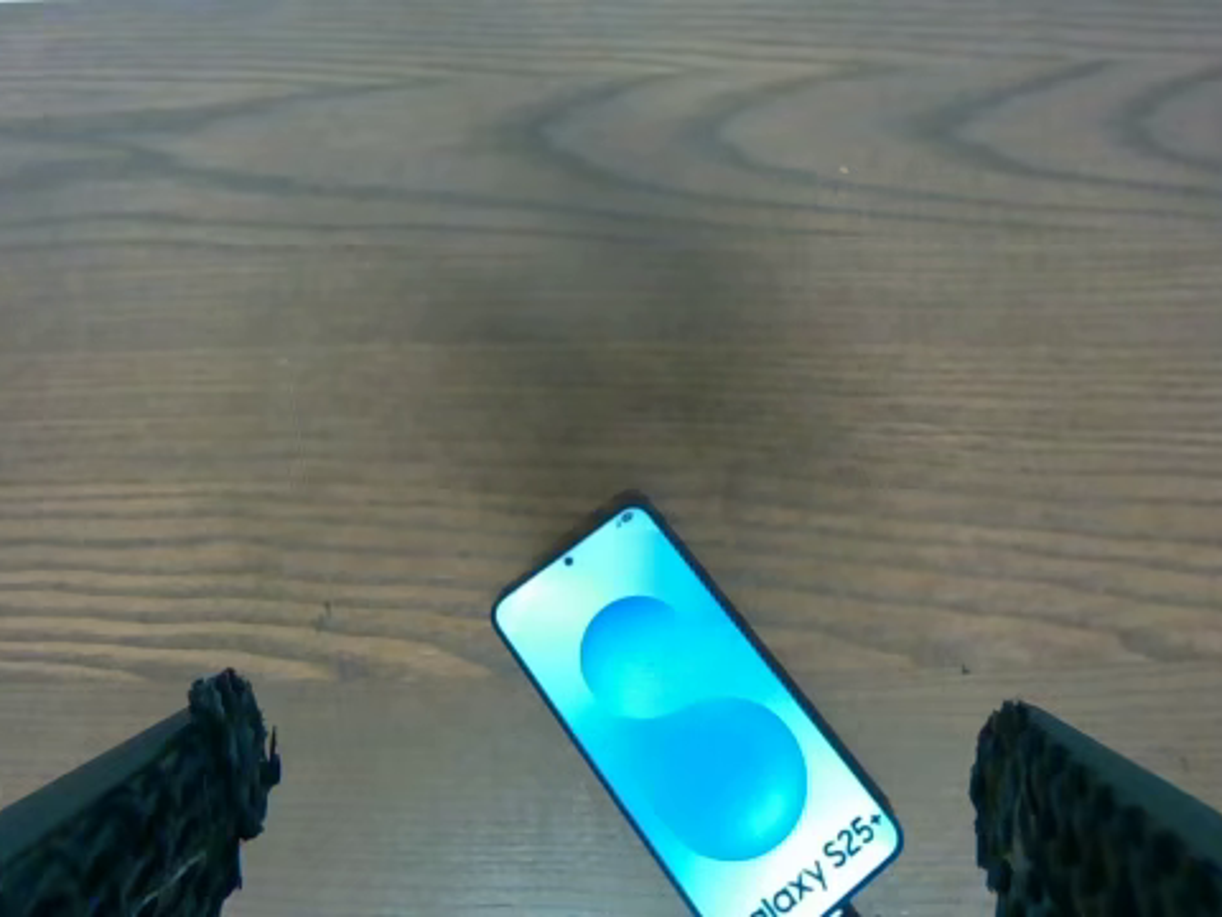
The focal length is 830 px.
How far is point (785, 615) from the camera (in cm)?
31.9
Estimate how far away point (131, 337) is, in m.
0.367
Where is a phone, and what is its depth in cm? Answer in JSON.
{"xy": [752, 803], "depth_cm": 28.8}
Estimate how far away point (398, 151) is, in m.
0.397
